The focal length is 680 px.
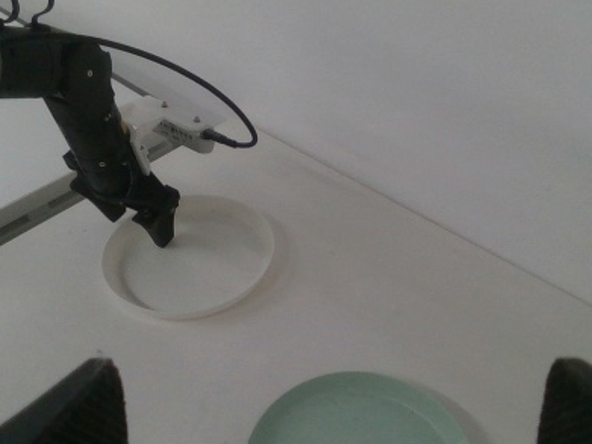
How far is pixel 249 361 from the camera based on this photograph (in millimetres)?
639

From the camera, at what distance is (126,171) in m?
0.668

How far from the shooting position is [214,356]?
64.4 centimetres

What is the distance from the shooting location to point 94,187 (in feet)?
2.204

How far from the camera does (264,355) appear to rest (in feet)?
2.110

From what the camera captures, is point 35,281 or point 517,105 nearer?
point 517,105

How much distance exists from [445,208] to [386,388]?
0.780 feet

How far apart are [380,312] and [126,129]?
307mm

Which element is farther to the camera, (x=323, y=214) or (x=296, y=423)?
(x=323, y=214)

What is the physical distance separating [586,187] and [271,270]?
31.6 centimetres

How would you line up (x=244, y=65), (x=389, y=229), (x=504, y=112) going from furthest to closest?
(x=244, y=65) → (x=389, y=229) → (x=504, y=112)

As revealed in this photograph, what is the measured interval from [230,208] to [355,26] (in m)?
0.241

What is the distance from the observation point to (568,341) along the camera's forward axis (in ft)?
2.127

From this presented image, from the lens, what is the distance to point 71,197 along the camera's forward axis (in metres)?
0.877

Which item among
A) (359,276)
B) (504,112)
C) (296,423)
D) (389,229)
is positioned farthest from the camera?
(389,229)

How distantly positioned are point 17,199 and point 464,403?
1.847 ft

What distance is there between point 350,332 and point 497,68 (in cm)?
27.9

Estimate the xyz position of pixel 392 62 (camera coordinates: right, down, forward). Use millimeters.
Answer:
(99, -162, 702)

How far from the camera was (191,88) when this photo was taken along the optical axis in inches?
39.04

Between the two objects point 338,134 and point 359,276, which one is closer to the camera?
point 359,276

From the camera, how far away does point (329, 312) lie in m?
0.682

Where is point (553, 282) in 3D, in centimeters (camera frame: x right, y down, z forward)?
(26.2, 6.2, 70.2)

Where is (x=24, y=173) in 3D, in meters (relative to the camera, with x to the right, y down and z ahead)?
(-0.342, -0.061, 0.862)
